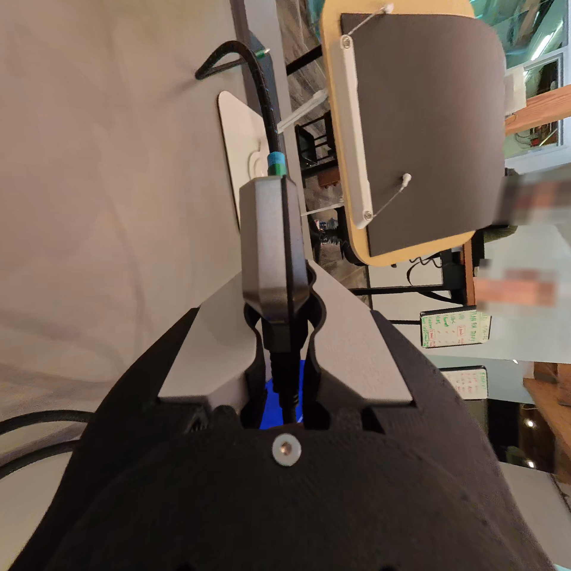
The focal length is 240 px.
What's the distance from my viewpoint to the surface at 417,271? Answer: 346.7 centimetres.
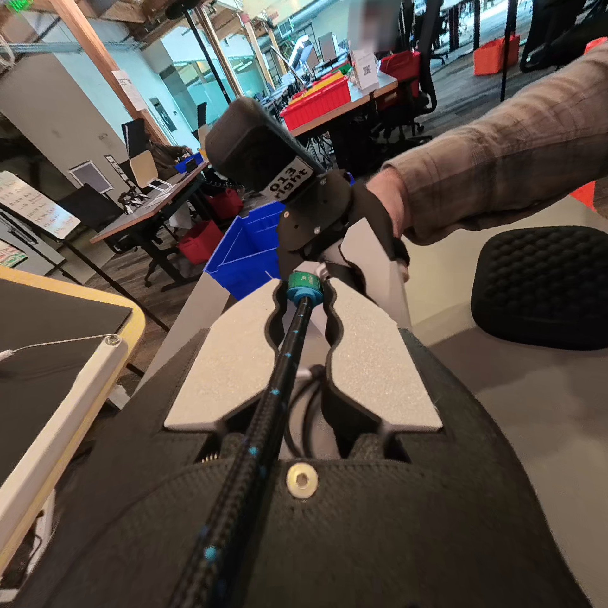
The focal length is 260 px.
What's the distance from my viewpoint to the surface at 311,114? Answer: 150.1 centimetres.
